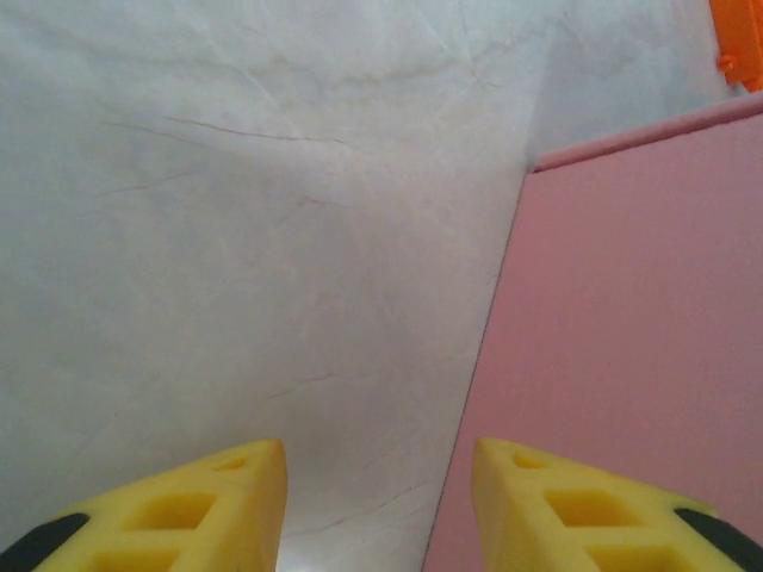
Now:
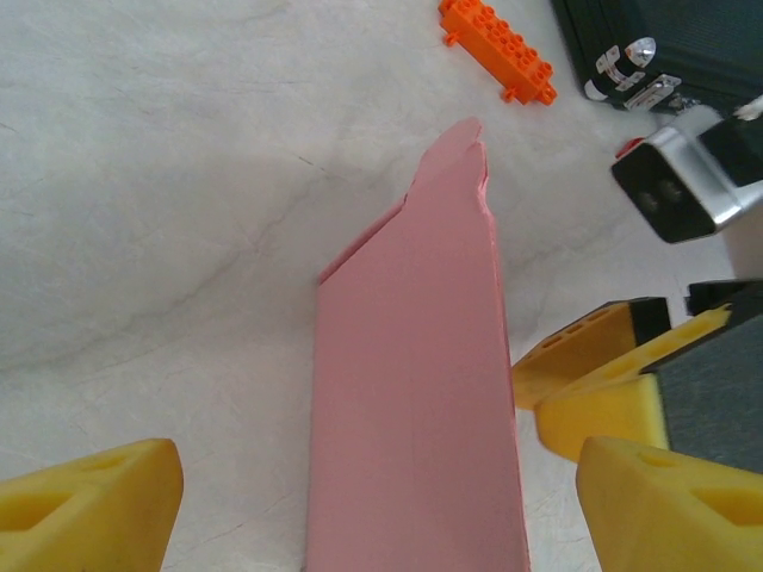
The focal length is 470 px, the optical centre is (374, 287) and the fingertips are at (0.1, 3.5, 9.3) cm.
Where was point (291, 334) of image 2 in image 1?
[482, 225]
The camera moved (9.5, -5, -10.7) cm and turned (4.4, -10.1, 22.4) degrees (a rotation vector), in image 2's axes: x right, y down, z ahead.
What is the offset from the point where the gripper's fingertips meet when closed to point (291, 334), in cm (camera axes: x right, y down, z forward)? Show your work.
Match in image 1: (482, 225)
Lens distortion: small
Without the rotation = (482, 225) rotated by (-4.4, 10.1, -22.4) degrees = (543, 204)
Parallax in x = 543 - 291 = 252 px
Pixels from centre = 543 - 374 = 169 px
Depth = (focal length * move right - pixels from centre * move ahead) / parallax = (470 * 9.5 - 169 * (-10.7)) / 252 = (4465 - (-1808.3)) / 252 = 6273.3 / 252 = 24.9 cm
Right of the camera = (x - centre x) * depth / focal length = (291 - 374) * 24.9 / 470 = -4.4 cm
Down from the camera = (y - centre y) * depth / focal length = (334 - 287) * 24.9 / 470 = 2.5 cm
From the fingertips = (right, down, depth) - fingertips = (-4.4, 2.5, 24.9) - (0.1, 3.5, 9.3) = (-4.5, -1.0, 15.6) cm
If I closed now, would that point be between the fingertips? no
